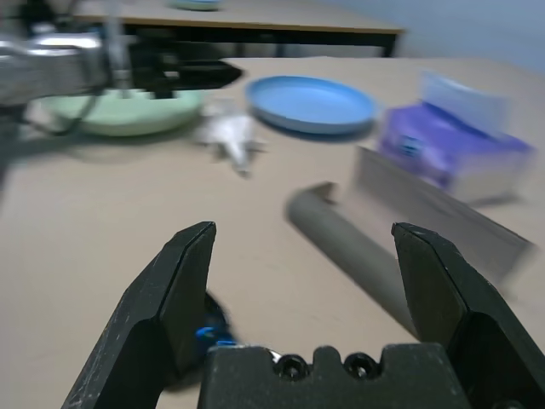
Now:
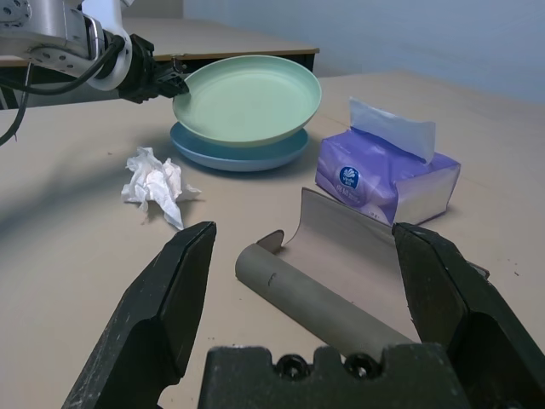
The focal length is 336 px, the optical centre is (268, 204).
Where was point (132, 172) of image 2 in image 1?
[205, 117]
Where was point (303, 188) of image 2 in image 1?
[364, 149]
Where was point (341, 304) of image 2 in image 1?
[379, 250]
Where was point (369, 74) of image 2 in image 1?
[456, 58]
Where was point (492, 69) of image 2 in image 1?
out of view
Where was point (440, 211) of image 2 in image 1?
[501, 193]
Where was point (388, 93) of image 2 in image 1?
[474, 79]
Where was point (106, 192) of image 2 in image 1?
[184, 133]
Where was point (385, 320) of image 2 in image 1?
hidden
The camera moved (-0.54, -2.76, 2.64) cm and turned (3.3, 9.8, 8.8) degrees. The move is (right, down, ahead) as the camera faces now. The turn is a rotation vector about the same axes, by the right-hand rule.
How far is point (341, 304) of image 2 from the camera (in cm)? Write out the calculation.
Match in image 1: (379, 250)
Lens distortion: small
Without the rotation = (379, 250) rotated by (-3.3, -9.8, -8.8) degrees = (326, 255)
Disparity in y = 255 - 304 = -49 px
Pixels from centre = 255 - 204 = 51 px
Depth = (focal length * move down - pixels from centre * move ahead) / disparity = (336 * (-2.76) - 51 * 2.64) / (-49) = (-927.36 - 134.64) / (-49) = -1062 / (-49) = 21.7 cm
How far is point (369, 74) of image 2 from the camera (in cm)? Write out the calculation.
Match in image 1: (456, 58)
Lens distortion: small
Without the rotation = (456, 58) rotated by (-3.3, -9.8, -8.8) degrees = (363, 69)
Disparity in x = 363 - 369 = -6 px, too small to triangulate
Depth by eye ≈ 103.5 cm
